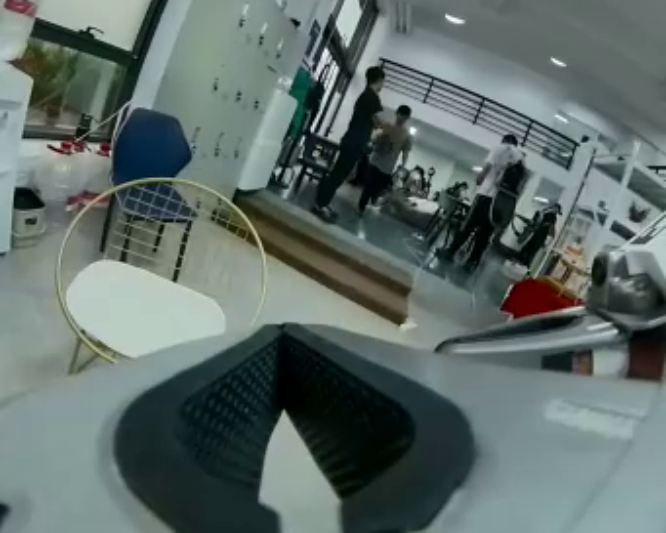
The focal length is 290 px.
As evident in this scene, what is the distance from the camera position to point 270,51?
1.793m

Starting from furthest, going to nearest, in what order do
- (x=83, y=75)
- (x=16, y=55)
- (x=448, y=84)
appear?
(x=448, y=84), (x=83, y=75), (x=16, y=55)

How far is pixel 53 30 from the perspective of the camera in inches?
31.20

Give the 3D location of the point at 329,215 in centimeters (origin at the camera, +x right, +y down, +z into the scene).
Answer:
(-3.1, -49.9, 293.9)

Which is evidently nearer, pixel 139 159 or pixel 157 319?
pixel 157 319

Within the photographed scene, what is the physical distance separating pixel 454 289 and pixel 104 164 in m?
2.953

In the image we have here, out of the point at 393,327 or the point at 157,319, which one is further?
the point at 393,327

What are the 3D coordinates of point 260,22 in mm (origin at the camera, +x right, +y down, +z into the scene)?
(-432, -1622, 1495)

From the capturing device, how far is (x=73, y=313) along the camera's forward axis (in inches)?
19.78

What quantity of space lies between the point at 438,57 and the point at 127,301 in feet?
22.011

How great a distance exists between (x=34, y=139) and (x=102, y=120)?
584mm

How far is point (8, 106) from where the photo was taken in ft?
1.836

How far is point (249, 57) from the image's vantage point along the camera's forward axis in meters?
1.624

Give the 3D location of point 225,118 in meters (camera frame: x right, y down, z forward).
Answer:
(-0.740, -1.028, 1.791)

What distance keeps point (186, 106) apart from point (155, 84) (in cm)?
34.2

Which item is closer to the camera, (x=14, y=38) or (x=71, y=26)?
(x=14, y=38)

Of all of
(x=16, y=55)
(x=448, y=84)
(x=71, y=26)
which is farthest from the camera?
(x=448, y=84)

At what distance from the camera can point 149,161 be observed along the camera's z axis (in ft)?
4.192

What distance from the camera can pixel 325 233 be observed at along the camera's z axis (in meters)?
2.809

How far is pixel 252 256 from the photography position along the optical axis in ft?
7.189

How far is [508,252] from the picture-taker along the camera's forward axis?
600.2 cm

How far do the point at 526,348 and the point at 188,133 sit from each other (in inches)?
76.24

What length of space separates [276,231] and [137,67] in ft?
5.762
